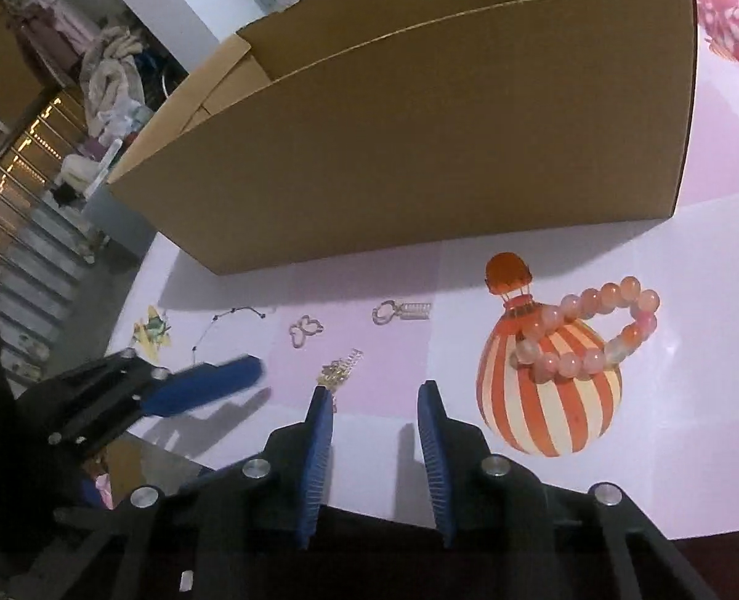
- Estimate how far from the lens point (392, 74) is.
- 0.108 metres
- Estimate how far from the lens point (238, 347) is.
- 0.227 metres
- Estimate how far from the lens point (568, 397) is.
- 0.129 metres
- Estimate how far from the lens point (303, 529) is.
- 0.066 metres
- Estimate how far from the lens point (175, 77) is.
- 1.645 metres
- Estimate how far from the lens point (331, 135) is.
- 0.137 metres
